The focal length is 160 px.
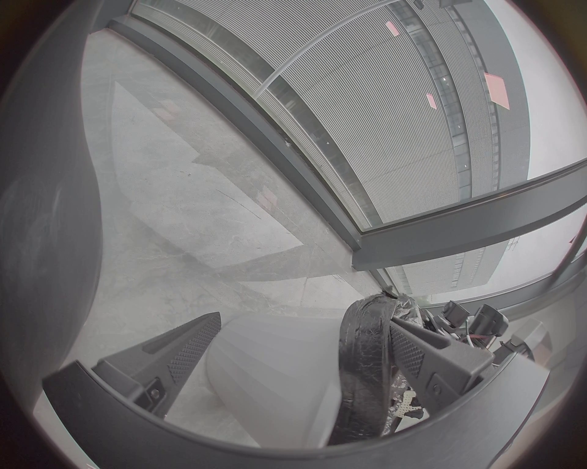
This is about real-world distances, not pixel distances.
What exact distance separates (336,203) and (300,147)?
0.242 meters

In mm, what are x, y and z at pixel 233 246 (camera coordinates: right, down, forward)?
(-116, 22, 296)

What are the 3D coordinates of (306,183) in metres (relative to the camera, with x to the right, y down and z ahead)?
(0.042, -0.162, 0.476)

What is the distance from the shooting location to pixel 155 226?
198 mm

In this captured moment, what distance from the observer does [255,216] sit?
352mm

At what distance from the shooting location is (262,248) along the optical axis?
347 mm

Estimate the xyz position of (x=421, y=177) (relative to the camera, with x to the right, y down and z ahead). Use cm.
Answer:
(42.2, -19.1, 41.3)

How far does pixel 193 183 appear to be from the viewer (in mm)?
258

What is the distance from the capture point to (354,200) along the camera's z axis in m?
0.576

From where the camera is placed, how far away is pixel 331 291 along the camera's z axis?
50.5 cm

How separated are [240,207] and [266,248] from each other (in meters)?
0.109

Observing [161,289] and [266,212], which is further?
[266,212]

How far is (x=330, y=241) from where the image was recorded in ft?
1.884

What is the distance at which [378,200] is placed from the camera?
0.543 metres

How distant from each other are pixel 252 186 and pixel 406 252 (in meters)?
0.570

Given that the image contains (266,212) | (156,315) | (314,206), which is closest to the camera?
(156,315)

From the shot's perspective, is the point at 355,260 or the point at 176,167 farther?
the point at 355,260

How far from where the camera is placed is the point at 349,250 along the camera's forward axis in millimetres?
683

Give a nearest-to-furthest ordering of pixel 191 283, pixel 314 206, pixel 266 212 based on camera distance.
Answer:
pixel 191 283 → pixel 266 212 → pixel 314 206

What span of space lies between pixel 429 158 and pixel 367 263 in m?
0.445

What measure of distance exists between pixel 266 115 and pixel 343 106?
0.219 m

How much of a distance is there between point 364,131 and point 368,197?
24.6 centimetres

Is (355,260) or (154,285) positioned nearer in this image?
(154,285)
